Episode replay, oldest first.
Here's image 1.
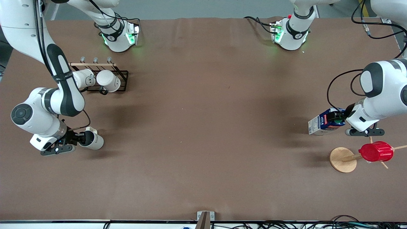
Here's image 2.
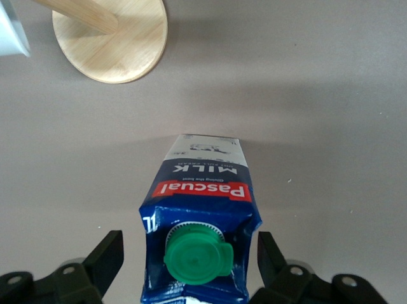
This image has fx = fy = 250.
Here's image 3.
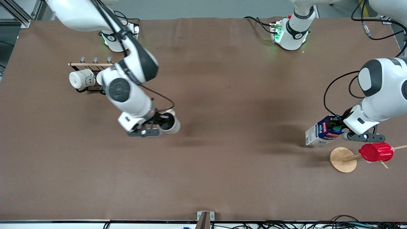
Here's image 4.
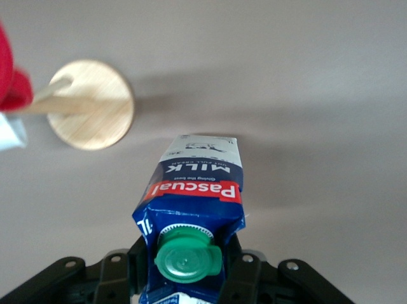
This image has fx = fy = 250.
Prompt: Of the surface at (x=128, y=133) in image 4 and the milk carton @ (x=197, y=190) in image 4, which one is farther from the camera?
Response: surface at (x=128, y=133) in image 4

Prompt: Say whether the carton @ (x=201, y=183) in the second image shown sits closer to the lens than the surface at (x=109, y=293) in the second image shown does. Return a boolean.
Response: True

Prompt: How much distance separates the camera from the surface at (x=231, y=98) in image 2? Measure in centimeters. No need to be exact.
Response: 30

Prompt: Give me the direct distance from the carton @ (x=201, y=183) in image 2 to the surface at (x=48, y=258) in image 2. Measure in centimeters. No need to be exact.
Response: 35

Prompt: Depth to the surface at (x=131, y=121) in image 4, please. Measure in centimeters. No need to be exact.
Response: 35

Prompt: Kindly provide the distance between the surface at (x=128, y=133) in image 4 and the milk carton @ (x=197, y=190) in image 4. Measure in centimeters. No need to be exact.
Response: 25

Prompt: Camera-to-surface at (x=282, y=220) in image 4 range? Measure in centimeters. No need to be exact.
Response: 38

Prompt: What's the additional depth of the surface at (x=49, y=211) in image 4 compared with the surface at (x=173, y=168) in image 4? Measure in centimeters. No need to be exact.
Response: 21

